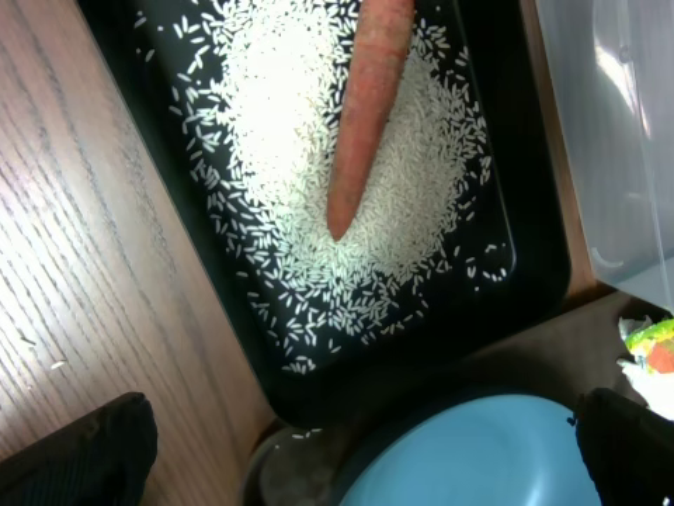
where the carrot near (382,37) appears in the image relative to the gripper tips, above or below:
above
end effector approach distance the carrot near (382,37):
6.6 in
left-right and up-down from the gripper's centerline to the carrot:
right 0.4 in / up 2.7 in
